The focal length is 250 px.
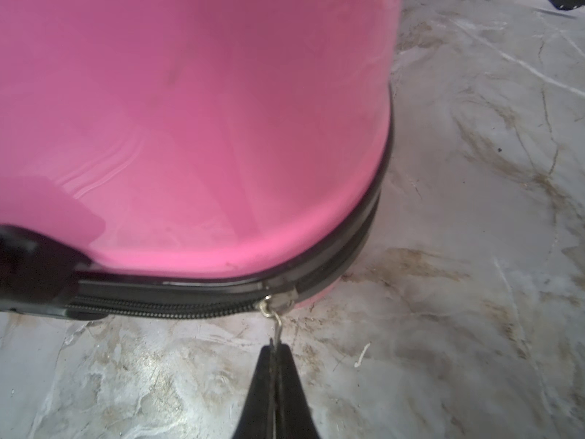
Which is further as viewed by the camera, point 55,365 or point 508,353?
point 55,365

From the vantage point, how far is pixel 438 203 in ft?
0.711

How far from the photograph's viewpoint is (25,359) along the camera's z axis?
0.205 meters

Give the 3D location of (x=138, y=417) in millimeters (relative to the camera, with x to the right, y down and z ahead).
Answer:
(-116, 138, 177)

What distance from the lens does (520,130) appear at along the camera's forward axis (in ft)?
0.772

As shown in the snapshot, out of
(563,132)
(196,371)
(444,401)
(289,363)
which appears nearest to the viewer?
(289,363)

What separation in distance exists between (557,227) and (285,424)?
244mm

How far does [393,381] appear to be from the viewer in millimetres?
169

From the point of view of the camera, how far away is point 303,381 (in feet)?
0.572

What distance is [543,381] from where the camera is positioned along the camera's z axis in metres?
0.161

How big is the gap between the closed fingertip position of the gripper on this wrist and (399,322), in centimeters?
12.2

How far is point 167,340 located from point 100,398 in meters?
0.063

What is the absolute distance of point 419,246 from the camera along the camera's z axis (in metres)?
0.204

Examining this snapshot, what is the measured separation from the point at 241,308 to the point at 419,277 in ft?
0.491

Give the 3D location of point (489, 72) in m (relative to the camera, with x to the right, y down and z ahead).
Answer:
(0.203, -0.142, 0.269)

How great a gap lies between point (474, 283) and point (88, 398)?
308 mm

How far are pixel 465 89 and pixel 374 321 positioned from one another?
23.9cm

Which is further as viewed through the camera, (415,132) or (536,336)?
(415,132)

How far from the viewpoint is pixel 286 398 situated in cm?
6.8

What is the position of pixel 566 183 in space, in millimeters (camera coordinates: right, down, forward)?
(216, -27, 210)

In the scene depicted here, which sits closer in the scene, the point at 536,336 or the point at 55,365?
the point at 536,336

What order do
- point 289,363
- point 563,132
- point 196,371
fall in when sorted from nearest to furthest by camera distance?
point 289,363
point 196,371
point 563,132

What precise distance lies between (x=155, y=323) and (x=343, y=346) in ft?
0.514

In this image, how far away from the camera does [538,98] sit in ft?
0.810

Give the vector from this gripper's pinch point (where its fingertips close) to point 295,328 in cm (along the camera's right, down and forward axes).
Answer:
(0.8, 2.7, 9.4)

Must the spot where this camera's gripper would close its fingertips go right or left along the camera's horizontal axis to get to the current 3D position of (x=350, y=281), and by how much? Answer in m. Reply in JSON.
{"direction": "right", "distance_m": 0.052}

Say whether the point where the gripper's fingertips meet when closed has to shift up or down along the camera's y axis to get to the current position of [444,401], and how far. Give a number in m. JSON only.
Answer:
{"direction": "down", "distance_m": 0.057}
